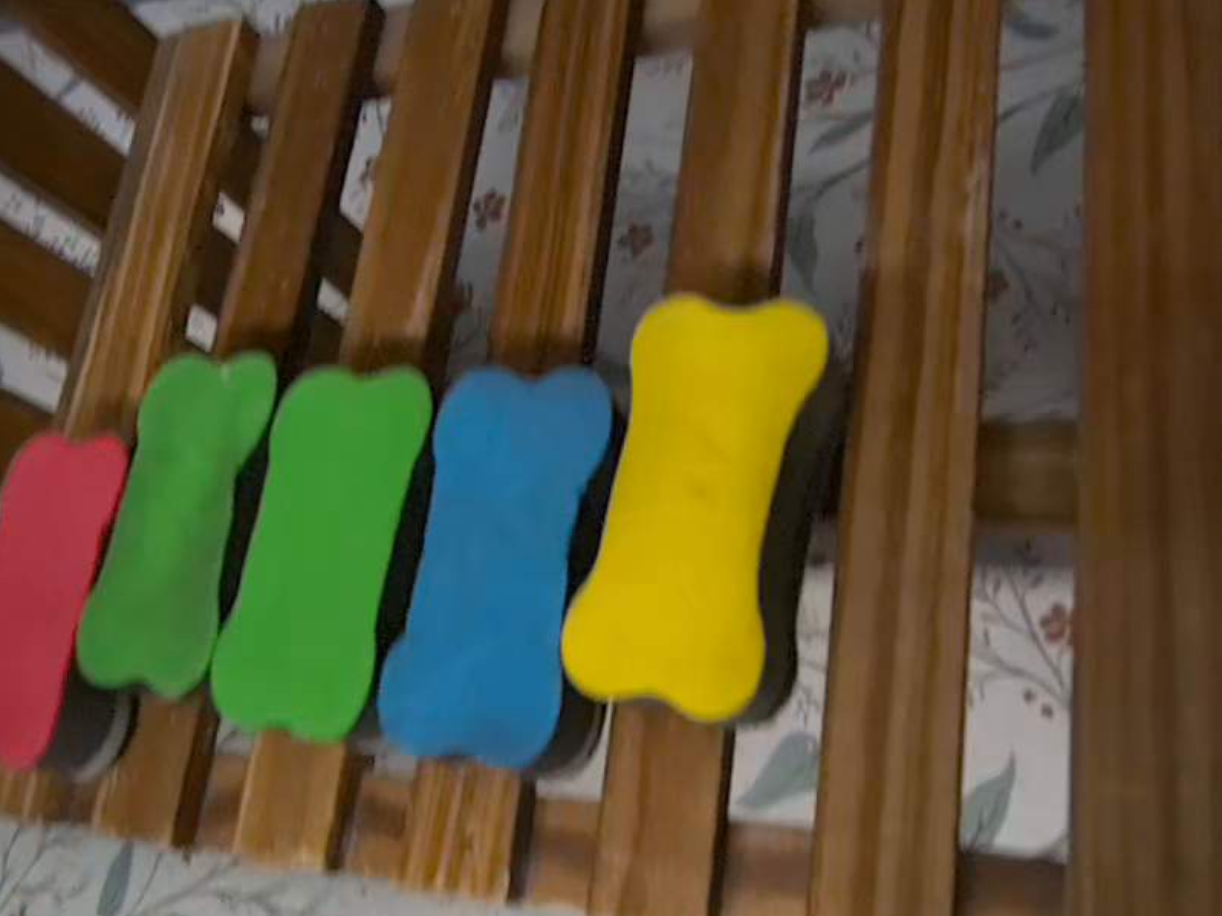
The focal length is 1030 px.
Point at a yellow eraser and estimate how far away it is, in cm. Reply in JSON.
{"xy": [698, 508], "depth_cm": 17.9}
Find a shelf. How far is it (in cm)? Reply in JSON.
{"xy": [1172, 471], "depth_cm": 17.3}
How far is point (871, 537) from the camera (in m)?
0.188
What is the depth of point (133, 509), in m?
0.227
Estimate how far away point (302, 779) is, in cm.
21.8
